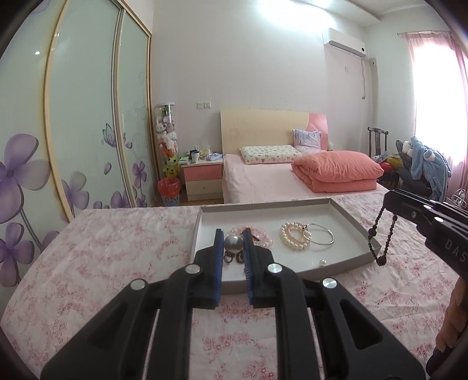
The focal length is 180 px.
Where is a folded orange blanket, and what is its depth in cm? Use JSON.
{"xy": [336, 171], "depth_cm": 114.2}
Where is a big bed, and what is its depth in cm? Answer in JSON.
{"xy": [263, 181], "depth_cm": 144.8}
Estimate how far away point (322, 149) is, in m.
2.250
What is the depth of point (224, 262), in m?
0.286
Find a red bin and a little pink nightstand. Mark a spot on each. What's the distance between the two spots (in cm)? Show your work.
Red bin: pixel (169, 191), depth ≈ 193.0 cm
Little pink nightstand: pixel (202, 180), depth ≈ 204.4 cm
Offset across the image ≈ 38.6 cm
Depth offset = 204.4 − 193.0 = 11.4 cm
Distance = √(offset across the image² + depth offset²) = √(38.6² + 11.4²) = 40.2 cm
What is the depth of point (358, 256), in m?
0.222
